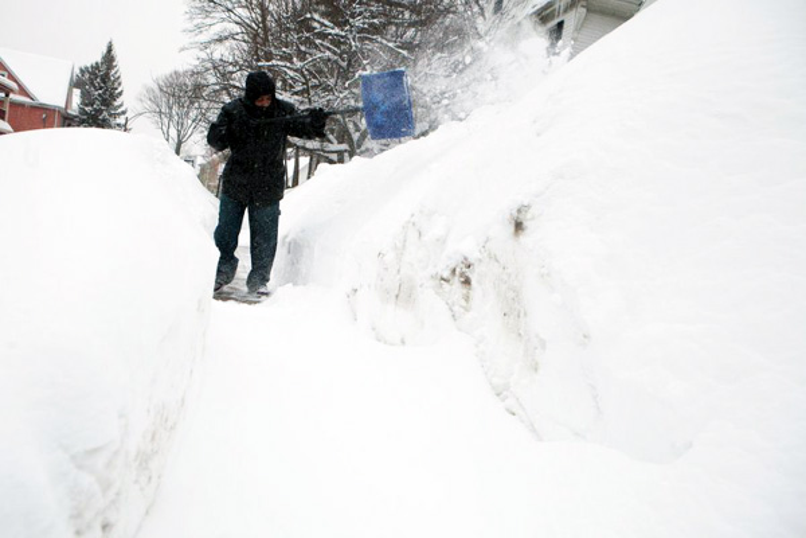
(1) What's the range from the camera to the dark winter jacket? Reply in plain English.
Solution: Approximately 3.68 metres.
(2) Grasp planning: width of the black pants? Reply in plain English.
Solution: Approximately 0.45 metres.
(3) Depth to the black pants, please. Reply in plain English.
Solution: About 3.77 metres from the camera.
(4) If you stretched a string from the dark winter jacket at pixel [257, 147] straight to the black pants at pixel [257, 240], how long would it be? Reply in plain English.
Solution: About 0.68 metres.
